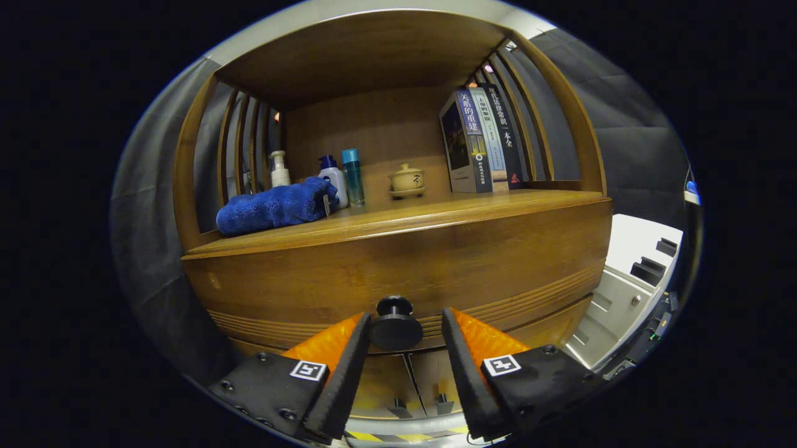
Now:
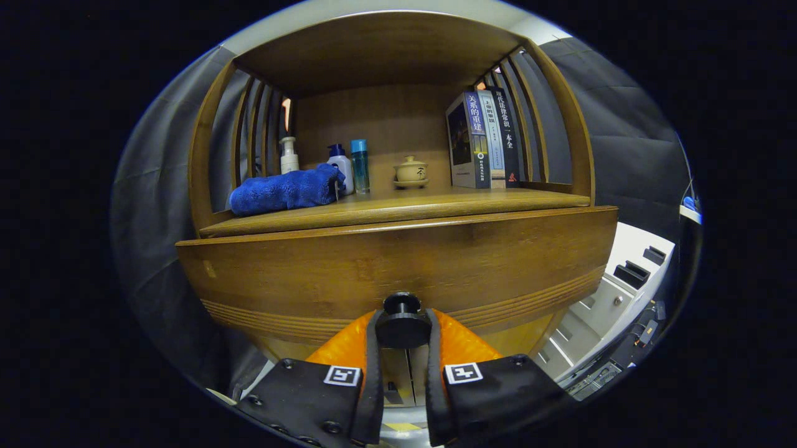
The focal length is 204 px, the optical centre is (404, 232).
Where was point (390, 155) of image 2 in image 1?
[384, 163]
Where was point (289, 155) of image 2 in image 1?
[280, 170]
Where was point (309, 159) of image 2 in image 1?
[302, 173]
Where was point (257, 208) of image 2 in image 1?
[243, 227]
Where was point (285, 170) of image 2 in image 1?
[274, 186]
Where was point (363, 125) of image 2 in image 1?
[355, 134]
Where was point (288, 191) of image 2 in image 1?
[272, 208]
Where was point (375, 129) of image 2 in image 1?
[367, 137]
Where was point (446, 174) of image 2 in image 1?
[444, 180]
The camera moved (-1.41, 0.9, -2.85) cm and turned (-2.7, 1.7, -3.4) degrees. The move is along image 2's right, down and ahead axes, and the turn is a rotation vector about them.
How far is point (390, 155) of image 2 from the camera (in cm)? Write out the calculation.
In image 1: (384, 163)
Lens distortion: too large to triangulate
Estimated depth ~ 51.5 cm
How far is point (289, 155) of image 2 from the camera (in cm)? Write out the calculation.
In image 1: (280, 170)
Lens distortion: too large to triangulate
Estimated depth ~ 40.8 cm
